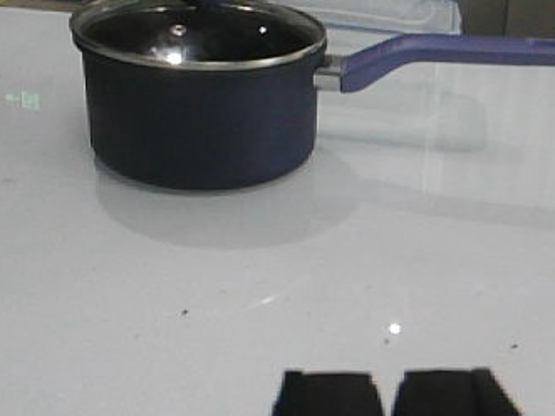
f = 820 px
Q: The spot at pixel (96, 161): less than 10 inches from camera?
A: No.
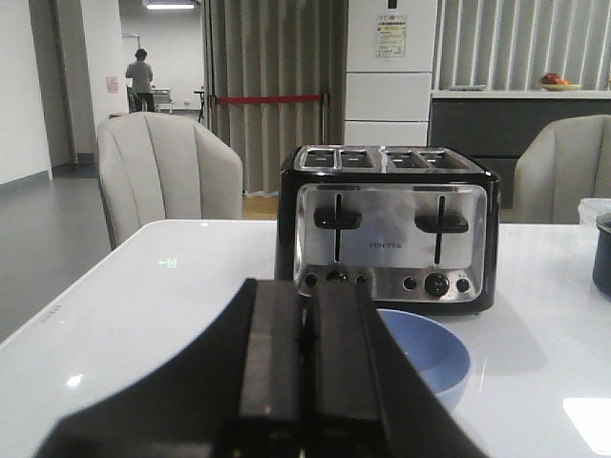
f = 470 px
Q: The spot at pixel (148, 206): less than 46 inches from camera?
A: No.
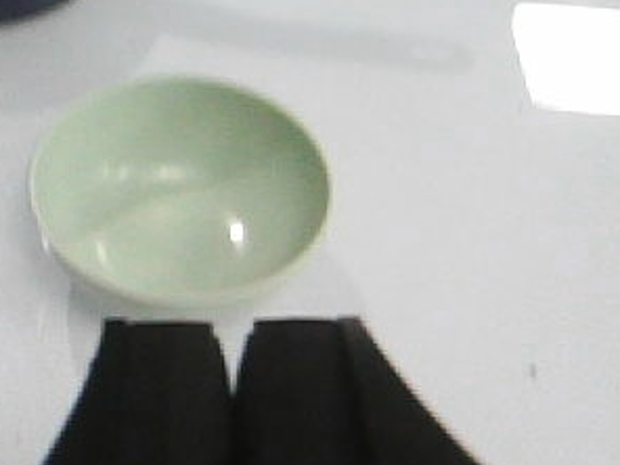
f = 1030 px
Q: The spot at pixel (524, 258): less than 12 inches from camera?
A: No.
